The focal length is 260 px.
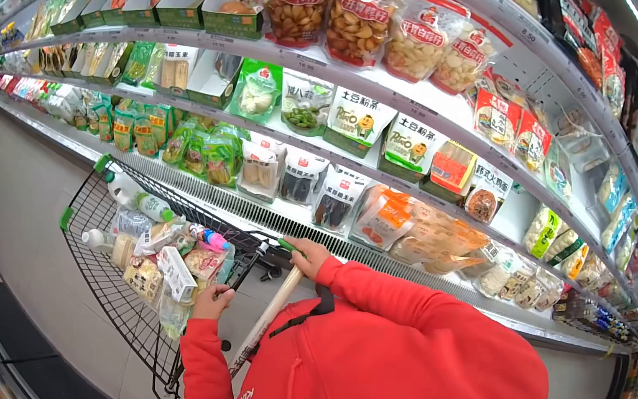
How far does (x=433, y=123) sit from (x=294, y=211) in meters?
0.671

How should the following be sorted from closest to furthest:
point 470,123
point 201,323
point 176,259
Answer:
point 201,323
point 470,123
point 176,259

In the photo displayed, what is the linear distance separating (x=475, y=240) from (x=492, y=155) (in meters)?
0.562

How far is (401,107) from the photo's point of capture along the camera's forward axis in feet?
1.590

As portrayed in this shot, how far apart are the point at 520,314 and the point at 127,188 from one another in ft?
6.815

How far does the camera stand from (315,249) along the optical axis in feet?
1.715

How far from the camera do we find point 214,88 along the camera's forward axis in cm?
74.6

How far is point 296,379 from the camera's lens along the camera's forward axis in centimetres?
23.2

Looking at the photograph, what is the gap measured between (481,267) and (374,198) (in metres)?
0.615

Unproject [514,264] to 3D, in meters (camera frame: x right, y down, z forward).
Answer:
(0.952, 0.295, 0.958)

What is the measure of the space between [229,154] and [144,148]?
425 millimetres

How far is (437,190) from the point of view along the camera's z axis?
720 mm

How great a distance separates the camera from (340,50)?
427 millimetres

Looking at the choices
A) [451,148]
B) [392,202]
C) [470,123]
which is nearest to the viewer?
[470,123]

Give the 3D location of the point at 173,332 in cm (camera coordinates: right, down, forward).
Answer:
(-48.3, 43.6, 67.6)

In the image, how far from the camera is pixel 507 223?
2.468ft

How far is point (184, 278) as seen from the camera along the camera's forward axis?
70.0 cm

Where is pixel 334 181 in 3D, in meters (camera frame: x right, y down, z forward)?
(0.056, -0.066, 0.950)

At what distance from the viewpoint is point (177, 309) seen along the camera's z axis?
0.733 meters

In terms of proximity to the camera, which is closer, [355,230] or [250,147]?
[250,147]

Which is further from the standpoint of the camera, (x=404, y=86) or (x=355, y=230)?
(x=355, y=230)

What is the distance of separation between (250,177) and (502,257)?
1.136 metres

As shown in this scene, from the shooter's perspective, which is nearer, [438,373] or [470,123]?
[438,373]
